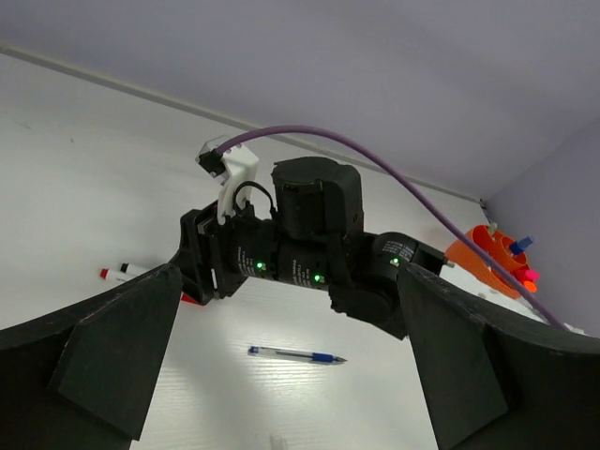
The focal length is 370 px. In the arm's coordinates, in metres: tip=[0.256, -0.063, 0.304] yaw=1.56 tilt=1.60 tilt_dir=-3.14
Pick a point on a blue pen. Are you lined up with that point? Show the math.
Blue pen: pixel (322, 358)
Going straight down, the gripper lands at: (157, 427)
Error right in the image ≈ 0.185 m
Error up in the image ≈ 0.100 m
Image right, in the arm's axes = (cos(yaw), sin(yaw)) = (cos(1.56), sin(1.56)) = (0.011, 1.000)
Image up, in the arm's axes = (-sin(yaw), cos(yaw)) = (-1.000, 0.011)
Move = error right × image right + error up × image up = 0.185 × (0.011, 1.000) + 0.100 × (-1.000, 0.011) = (-0.098, 0.186) m
Goal = tip + move = (0.256, -0.063) + (-0.098, 0.186) = (0.158, 0.123) m
Distance to move = √((-0.098)² + 0.186²) = 0.210 m
Lined up (within 0.02 m)? 0.210 ≥ 0.02, so no
